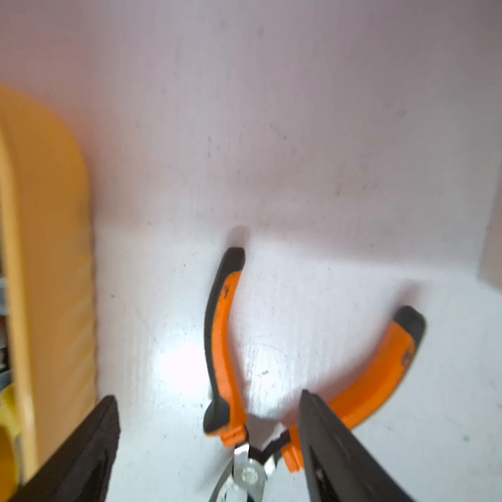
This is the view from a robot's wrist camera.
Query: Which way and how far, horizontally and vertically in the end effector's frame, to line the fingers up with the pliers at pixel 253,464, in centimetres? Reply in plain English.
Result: To line the gripper up with the pliers at pixel 253,464 in its own frame, it should move 1.8 centimetres right and 6.6 centimetres down.
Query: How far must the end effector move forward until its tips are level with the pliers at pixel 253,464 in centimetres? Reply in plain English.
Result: The pliers at pixel 253,464 are 2.0 centimetres ahead.
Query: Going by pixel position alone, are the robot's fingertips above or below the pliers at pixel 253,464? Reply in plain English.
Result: In the shot, the robot's fingertips are above the pliers at pixel 253,464.
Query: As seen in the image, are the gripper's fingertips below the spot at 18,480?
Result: No.
